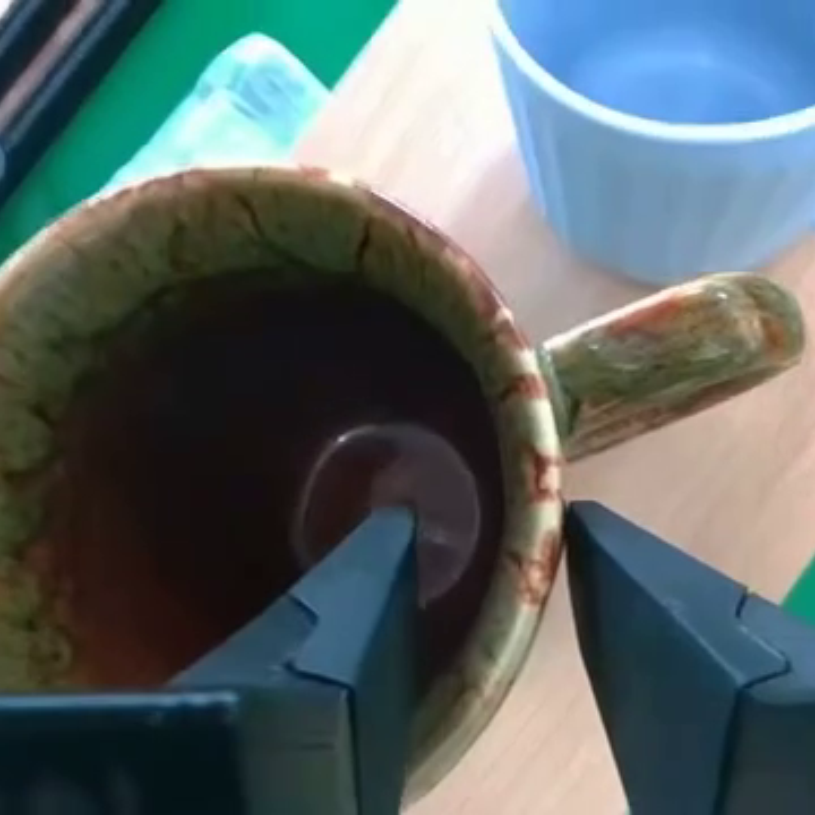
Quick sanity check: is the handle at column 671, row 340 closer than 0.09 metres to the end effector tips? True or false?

True.

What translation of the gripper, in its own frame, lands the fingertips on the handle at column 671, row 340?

Right by 0.027 metres, up by 0.024 metres, forward by 0.021 metres.

